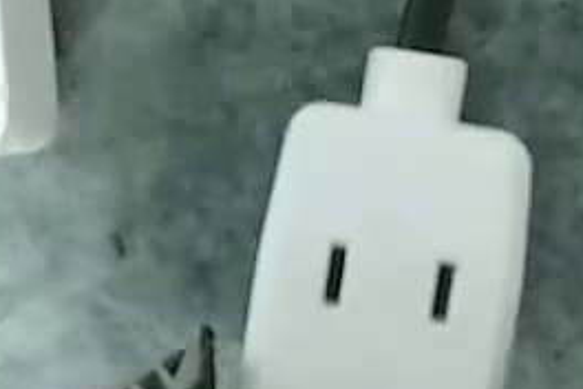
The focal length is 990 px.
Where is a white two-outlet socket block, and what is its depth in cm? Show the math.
Position in the image: (383, 343)
Opposite edges: (255, 278), (513, 326)
Apparent size = sqrt((513 - 255)^2 + (326 - 278)^2) = 262 px
True size: about 2.9 cm
Depth = focal length * true size / apparent size = 990 * 2.9 / 262 = 11.0 cm
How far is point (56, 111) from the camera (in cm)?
11.9
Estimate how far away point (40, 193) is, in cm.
12.9
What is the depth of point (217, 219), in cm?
12.9
